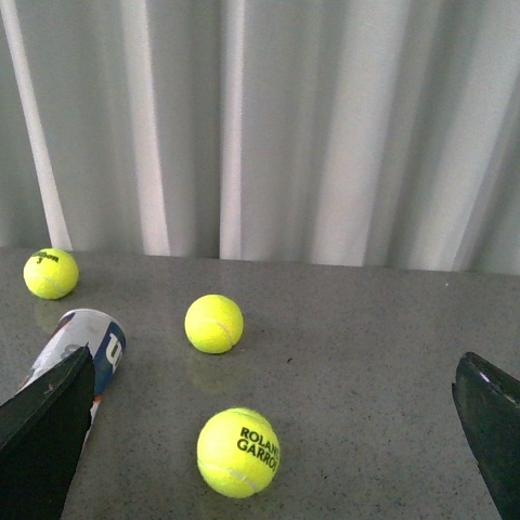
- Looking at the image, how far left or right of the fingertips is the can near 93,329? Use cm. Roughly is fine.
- 15 cm left or so.
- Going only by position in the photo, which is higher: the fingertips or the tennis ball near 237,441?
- The fingertips are higher in the photo.
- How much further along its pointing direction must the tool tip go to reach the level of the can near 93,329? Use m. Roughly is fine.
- Something like 0.27 m.
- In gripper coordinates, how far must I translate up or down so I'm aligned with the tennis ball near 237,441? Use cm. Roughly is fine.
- Move the gripper 21 cm down.
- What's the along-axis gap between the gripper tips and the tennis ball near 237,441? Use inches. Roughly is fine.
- 6 in more.
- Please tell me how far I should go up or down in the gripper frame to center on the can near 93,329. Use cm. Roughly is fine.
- Go 20 cm down.
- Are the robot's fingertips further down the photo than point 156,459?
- No.
